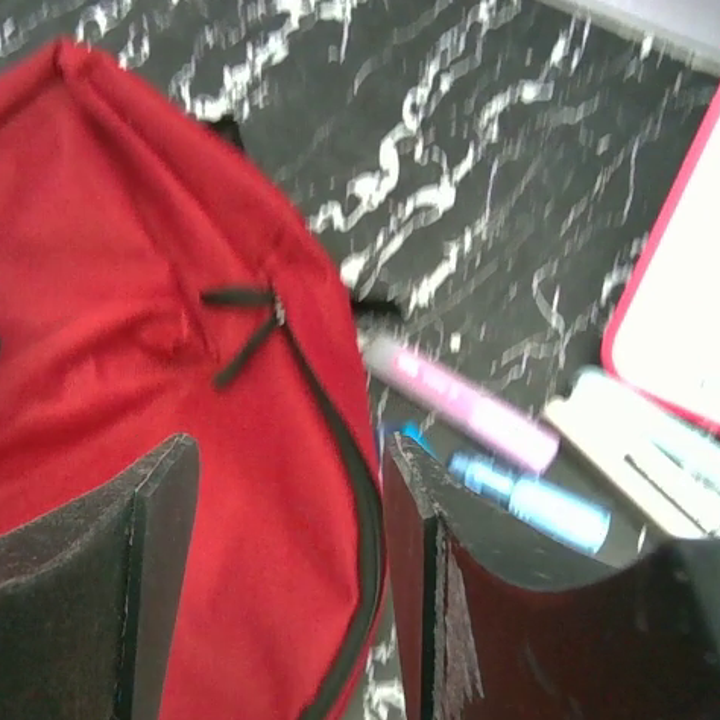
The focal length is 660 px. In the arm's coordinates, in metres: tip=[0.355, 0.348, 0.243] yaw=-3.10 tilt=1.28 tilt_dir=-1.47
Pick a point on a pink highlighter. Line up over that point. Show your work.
Pink highlighter: at (483, 416)
Going straight down, the gripper lands at: (359, 544)
Offset right in the image ~ 0.063 m
Offset up in the image ~ 0.073 m
Image right, in the arm's axes = (cos(yaw), sin(yaw)) = (cos(-3.10), sin(-3.10)) = (-0.999, -0.042)
Image up, in the arm's axes = (-sin(yaw), cos(yaw)) = (0.042, -0.999)
Move = offset right * image right + offset up * image up = 0.063 * (-0.999, -0.042) + 0.073 * (0.042, -0.999) = (-0.060, -0.076) m
New position = tip + move = (0.355, 0.348) + (-0.060, -0.076) = (0.295, 0.272) m
Length of the move = sqrt((-0.060)**2 + (-0.076)**2) = 0.097 m
Lined up to begin with (within 0.02 m)? 0.097 >= 0.02, so no
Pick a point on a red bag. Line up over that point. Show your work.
Red bag: at (125, 251)
Going straight down, the gripper lands at: (359, 544)
Offset right in the image ~ -0.120 m
Offset up in the image ~ 0.154 m
Image right, in the arm's axes = (cos(yaw), sin(yaw)) = (cos(-3.10), sin(-3.10)) = (-0.999, -0.042)
Image up, in the arm's axes = (-sin(yaw), cos(yaw)) = (0.042, -0.999)
Move = offset right * image right + offset up * image up = -0.120 * (-0.999, -0.042) + 0.154 * (0.042, -0.999) = (0.126, -0.149) m
New position = tip + move = (0.355, 0.348) + (0.126, -0.149) = (0.481, 0.199) m
Length of the move = sqrt(0.126**2 + (-0.149)**2) = 0.195 m
Lined up to begin with (within 0.02 m)? 0.195 >= 0.02, so no
